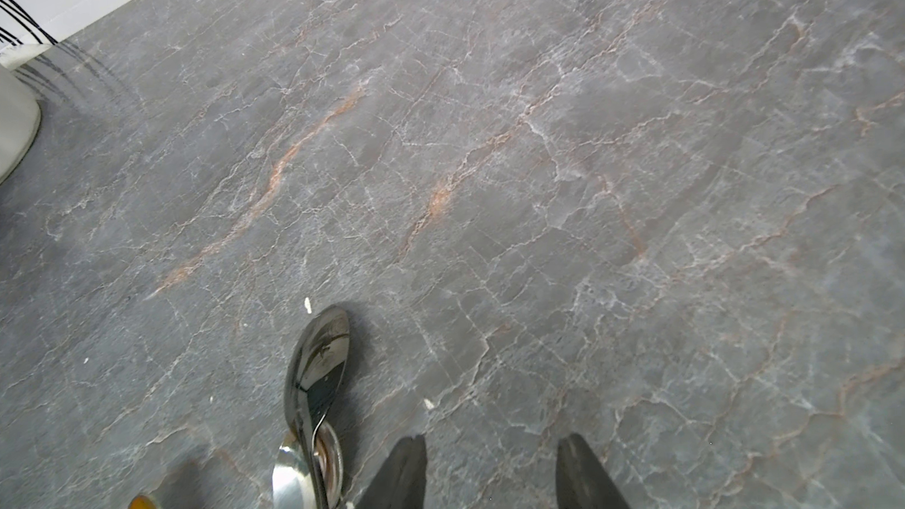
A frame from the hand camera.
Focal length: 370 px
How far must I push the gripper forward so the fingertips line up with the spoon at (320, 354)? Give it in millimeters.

~72mm

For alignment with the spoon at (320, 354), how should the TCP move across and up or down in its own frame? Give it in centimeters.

left: 8.1cm; down: 3.6cm

